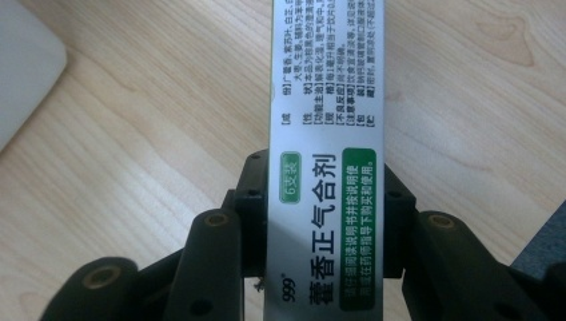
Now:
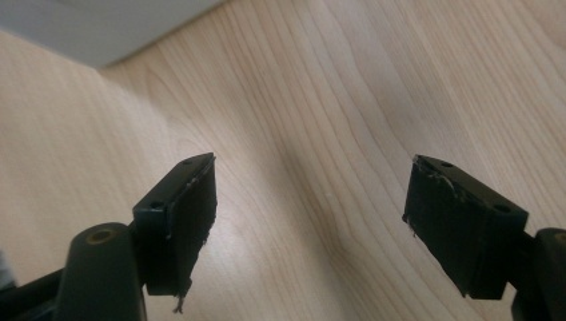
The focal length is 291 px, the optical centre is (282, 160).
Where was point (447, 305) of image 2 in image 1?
out of view
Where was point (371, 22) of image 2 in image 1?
[157, 107]
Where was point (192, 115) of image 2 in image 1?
[23, 266]
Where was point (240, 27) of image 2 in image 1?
[36, 162]
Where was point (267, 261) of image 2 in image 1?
out of view
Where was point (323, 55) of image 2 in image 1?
[125, 158]
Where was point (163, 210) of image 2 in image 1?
on the gripper
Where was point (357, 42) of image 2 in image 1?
[151, 132]
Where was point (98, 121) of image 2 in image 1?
out of view
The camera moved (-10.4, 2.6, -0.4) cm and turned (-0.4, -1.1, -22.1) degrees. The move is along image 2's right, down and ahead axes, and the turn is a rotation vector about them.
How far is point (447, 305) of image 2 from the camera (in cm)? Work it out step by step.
Match in image 1: out of view, so can't triangulate
Estimated depth: about 16.7 cm
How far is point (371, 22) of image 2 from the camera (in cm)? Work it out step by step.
Match in image 1: (157, 107)
Lens distortion: small
With the camera's turn undone = (157, 107) rotated by (0.4, 1.1, 22.1) degrees = (192, 63)
Shift in x = 192 - 371 = -179 px
Pixels from centre = 192 - 282 = -90 px
Depth = (focal length * move right - pixels from centre * move ahead) / shift = (291 * (-10.4) - (-90) * (-0.4)) / (-179) = (-3026.4 - 36) / (-179) = -3062.4 / (-179) = 17.1 cm
